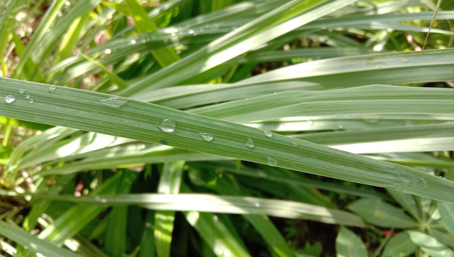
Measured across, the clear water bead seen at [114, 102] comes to 0.004 m.
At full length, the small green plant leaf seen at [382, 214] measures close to 0.041 m.
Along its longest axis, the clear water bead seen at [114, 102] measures 0.010 m.
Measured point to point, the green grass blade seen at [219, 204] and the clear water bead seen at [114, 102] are 0.100 m apart.
